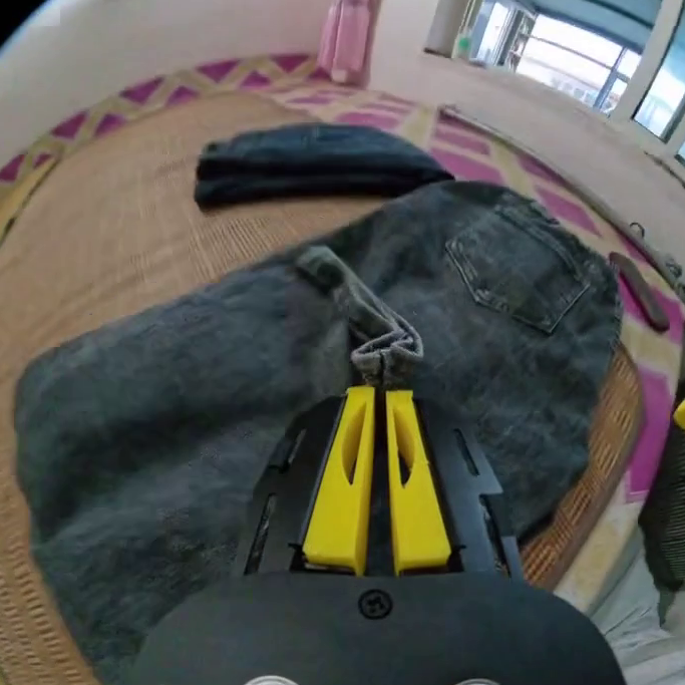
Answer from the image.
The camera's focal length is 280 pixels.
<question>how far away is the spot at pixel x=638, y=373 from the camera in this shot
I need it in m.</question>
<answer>0.274</answer>
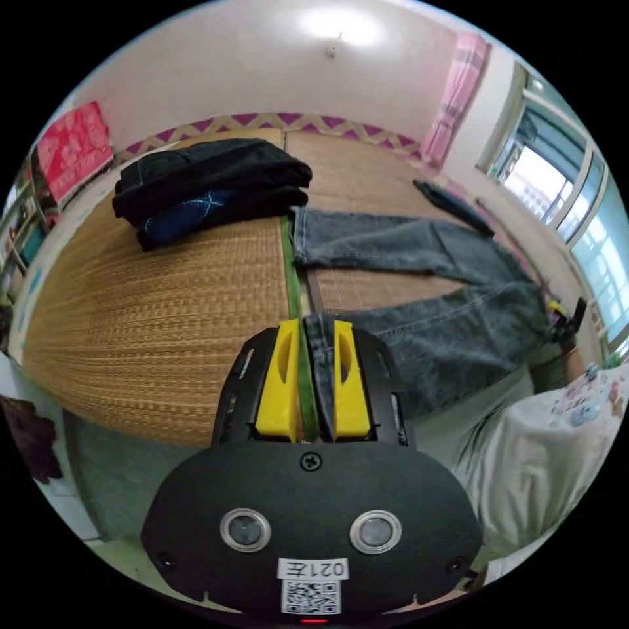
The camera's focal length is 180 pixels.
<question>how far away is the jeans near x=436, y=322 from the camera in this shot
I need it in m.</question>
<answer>0.330</answer>
